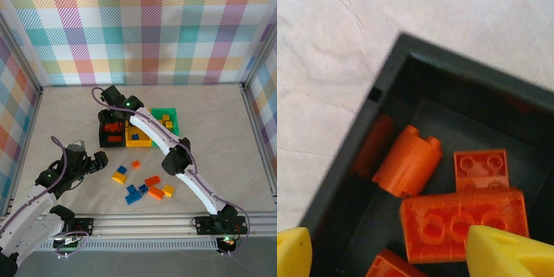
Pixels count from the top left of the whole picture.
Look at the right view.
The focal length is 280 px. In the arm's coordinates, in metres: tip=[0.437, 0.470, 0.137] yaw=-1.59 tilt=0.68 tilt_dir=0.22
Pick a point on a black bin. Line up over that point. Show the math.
Black bin: pixel (501, 82)
Spot straight below the gripper: (410, 221)
Offset right in the image ≈ 0.048 m
Offset up in the image ≈ 0.063 m
Image right, in the arm's axes = (cos(yaw), sin(yaw)) = (cos(-1.59), sin(-1.59)) = (-0.019, -1.000)
Image up, in the arm's axes = (-sin(yaw), cos(yaw)) = (1.000, -0.019)
Move = offset right × image right + offset up × image up = 0.048 × (-0.019, -1.000) + 0.063 × (1.000, -0.019) = (0.062, -0.049) m
Goal = tip + move = (0.437, 0.470) + (0.062, -0.049) = (0.499, 0.421) m
Distance to move = √(0.062² + (-0.049)²) = 0.079 m
Lined up before moving (within 0.02 m)? 0.079 ≥ 0.02, so no
